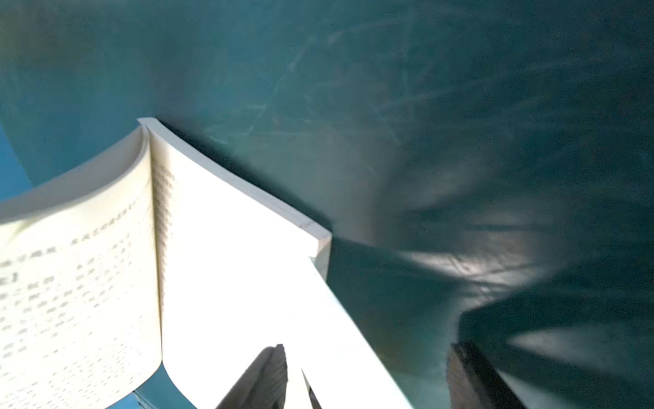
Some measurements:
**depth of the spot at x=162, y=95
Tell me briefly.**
It's about 16.5 cm away.

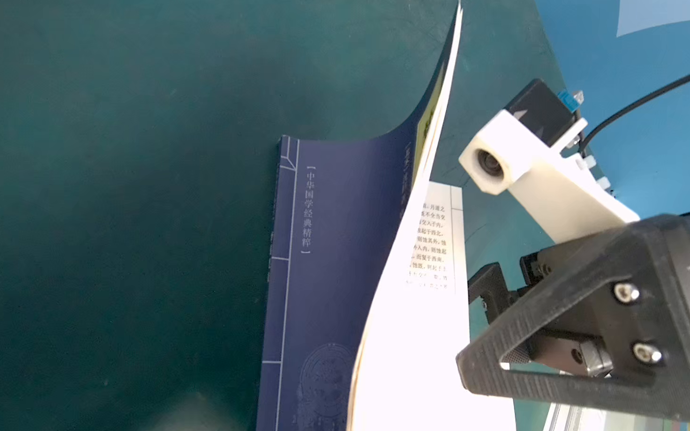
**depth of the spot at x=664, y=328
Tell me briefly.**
It's about 10.8 cm away.

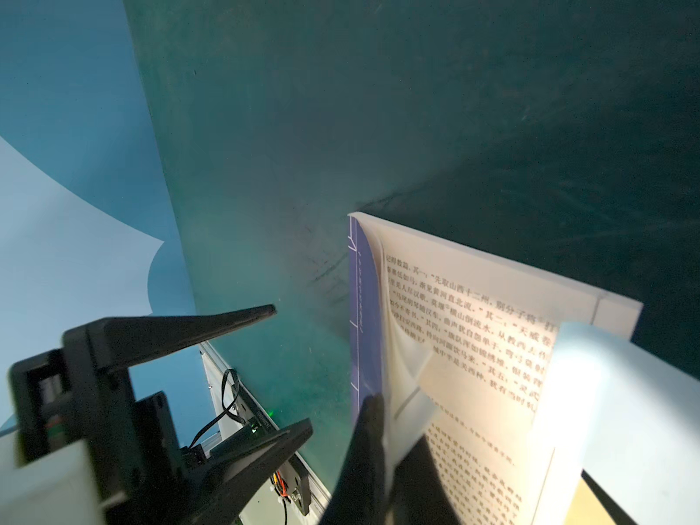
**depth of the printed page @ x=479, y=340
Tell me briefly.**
It's about 14.1 cm away.

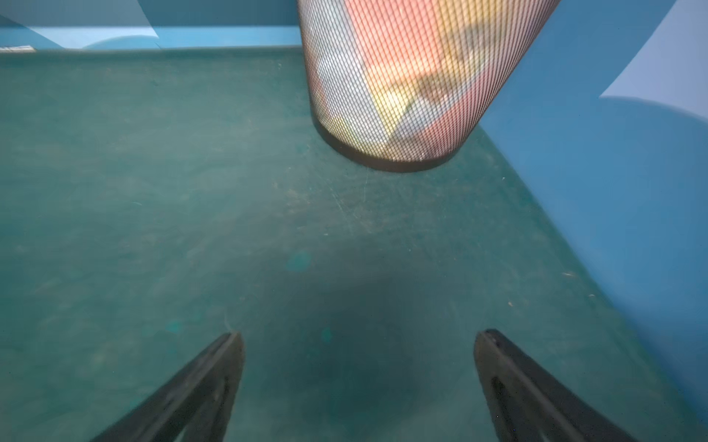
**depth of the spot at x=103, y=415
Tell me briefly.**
It's about 13.6 cm away.

